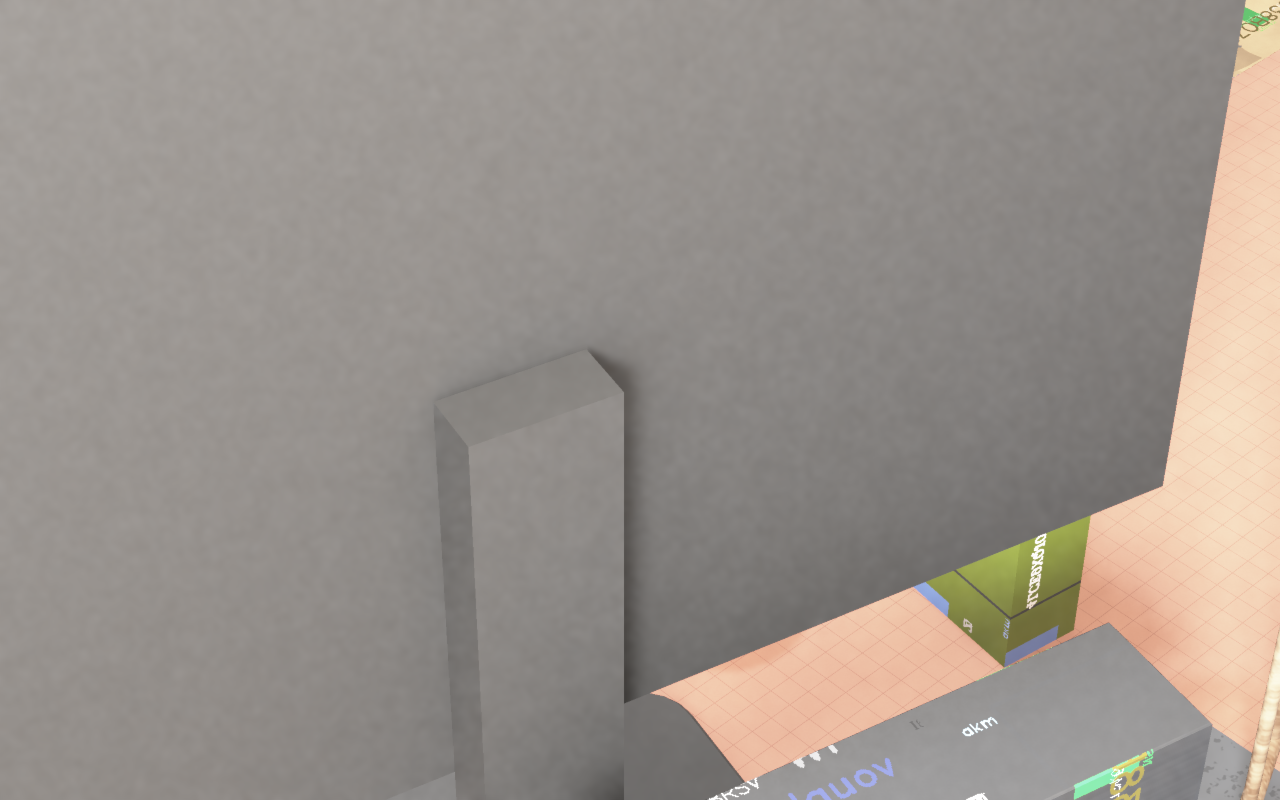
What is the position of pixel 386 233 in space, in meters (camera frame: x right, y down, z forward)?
(-0.076, -0.050, 0.803)

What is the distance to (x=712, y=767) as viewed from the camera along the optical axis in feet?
3.59

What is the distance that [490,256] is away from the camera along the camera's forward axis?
2.719 ft

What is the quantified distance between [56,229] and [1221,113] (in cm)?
43.5

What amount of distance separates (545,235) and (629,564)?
156mm

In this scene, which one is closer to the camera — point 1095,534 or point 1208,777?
point 1208,777

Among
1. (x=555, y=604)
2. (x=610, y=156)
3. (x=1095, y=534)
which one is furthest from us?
(x=1095, y=534)

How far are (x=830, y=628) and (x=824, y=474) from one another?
0.21m

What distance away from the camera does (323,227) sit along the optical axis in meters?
0.79

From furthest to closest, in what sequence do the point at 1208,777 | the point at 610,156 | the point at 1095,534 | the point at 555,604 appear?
1. the point at 1095,534
2. the point at 1208,777
3. the point at 555,604
4. the point at 610,156

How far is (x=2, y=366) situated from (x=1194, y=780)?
0.43 m

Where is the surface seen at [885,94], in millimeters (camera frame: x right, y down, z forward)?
(80, -99, 875)

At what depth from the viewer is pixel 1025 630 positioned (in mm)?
1145

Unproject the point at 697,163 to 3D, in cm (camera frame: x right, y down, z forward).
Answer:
(1.8, -7.5, 85.0)

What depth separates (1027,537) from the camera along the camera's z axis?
1.05m

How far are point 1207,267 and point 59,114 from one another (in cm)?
78.8

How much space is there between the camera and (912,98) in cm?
88.2

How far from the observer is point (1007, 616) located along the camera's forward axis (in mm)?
1134

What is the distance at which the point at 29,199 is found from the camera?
0.73 metres

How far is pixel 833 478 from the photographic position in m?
0.97

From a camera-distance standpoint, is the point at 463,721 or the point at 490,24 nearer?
the point at 490,24

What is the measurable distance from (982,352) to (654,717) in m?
0.24

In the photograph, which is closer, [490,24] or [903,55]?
[490,24]
